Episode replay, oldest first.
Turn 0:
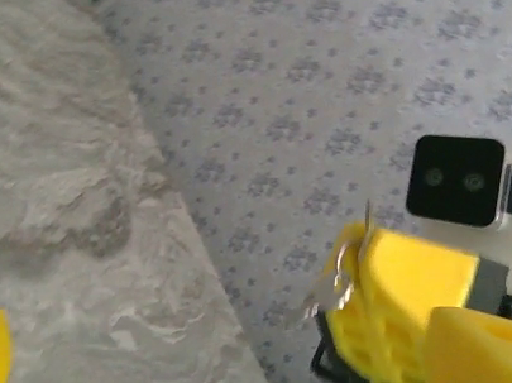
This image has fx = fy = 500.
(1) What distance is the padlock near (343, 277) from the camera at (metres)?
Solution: roughly 0.166 m
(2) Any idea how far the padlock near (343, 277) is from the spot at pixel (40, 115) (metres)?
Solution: roughly 0.450 m
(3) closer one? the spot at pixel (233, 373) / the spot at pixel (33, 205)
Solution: the spot at pixel (33, 205)
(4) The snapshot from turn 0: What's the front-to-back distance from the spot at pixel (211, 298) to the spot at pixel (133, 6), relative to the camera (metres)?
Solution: roughly 0.131 m
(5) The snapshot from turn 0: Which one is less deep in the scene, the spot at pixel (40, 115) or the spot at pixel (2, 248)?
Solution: the spot at pixel (2, 248)
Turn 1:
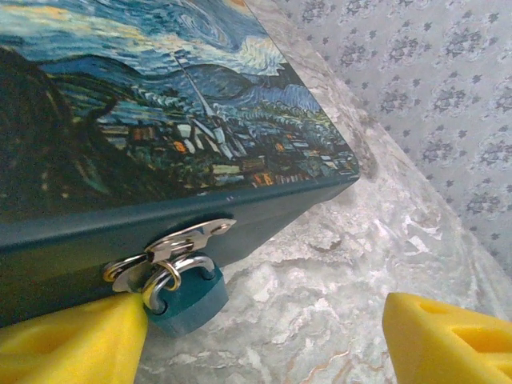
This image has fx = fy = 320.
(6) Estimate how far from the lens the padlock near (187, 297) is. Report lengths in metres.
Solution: roughly 0.086 m
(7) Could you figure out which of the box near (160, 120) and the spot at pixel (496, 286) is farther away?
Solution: the spot at pixel (496, 286)
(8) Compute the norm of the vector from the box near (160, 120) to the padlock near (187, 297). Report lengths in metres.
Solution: roughly 0.048 m
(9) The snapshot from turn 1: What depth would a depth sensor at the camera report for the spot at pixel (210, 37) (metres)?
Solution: roughly 0.104 m
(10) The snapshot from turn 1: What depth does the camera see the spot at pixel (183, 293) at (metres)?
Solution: roughly 0.087 m
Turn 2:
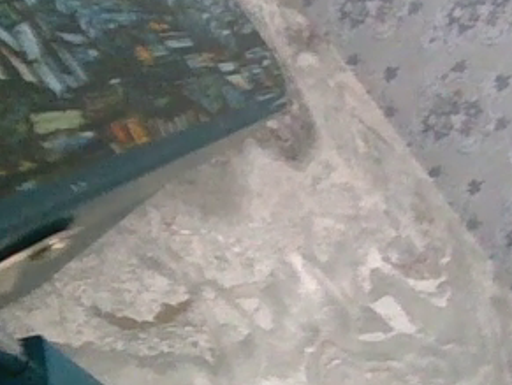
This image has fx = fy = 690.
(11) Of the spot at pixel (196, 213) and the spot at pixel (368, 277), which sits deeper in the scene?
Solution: the spot at pixel (368, 277)
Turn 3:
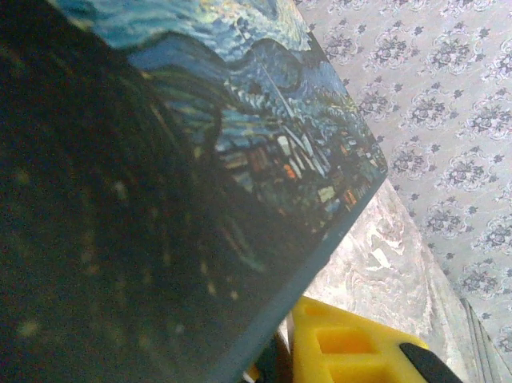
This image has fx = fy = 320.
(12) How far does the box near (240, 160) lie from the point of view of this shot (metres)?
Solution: roughly 0.064 m
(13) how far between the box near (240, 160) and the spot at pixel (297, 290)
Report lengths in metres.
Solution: roughly 0.028 m
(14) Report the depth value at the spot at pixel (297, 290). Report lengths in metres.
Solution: roughly 0.060 m
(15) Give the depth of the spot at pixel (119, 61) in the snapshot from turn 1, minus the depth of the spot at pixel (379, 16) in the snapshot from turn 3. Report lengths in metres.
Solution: -0.432 m
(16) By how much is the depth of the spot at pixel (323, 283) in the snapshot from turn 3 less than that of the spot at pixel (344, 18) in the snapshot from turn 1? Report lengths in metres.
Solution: 0.378 m
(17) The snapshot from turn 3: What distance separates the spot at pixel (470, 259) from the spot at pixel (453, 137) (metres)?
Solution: roughly 0.204 m
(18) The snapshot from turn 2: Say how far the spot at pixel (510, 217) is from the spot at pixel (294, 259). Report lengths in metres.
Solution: roughly 0.357 m
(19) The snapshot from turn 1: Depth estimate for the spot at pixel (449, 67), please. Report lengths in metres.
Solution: roughly 0.508 m
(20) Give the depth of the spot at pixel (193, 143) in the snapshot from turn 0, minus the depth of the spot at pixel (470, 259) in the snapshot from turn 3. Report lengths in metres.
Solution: 0.244 m
